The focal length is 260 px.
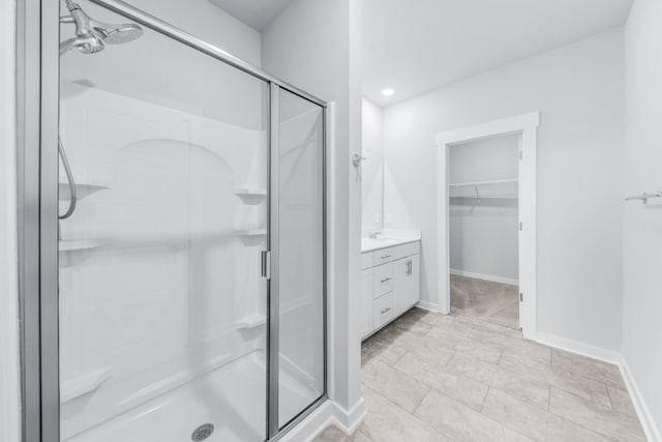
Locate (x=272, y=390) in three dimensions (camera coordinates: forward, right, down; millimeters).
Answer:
(1253, -284, 824)

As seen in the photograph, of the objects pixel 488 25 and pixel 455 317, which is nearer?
pixel 488 25

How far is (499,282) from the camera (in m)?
4.02

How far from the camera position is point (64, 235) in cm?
119

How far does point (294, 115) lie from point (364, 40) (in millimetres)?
1295

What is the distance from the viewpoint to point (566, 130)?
210cm

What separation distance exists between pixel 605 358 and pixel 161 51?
3453mm

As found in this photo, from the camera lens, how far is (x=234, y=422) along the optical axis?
4.34ft

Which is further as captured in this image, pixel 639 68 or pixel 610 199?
pixel 610 199

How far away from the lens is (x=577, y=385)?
5.51 ft

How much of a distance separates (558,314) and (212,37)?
3.38 m

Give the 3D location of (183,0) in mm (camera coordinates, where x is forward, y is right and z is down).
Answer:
(1590, -908, -1357)

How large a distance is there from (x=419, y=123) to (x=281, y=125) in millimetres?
2203

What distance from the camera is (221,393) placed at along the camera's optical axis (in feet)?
4.98

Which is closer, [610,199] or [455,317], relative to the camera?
[610,199]

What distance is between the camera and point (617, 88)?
1906 mm

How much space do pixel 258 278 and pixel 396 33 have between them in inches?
83.3

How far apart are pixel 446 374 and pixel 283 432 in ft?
3.87

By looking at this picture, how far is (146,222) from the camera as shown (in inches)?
57.5

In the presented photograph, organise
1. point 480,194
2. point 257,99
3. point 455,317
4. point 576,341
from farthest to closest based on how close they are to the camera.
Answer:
1. point 480,194
2. point 455,317
3. point 576,341
4. point 257,99

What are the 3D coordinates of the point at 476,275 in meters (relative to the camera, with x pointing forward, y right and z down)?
(4.27, 2.41, 0.91)

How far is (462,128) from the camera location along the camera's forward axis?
8.61ft

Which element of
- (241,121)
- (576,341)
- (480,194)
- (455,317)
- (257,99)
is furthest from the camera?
(480,194)
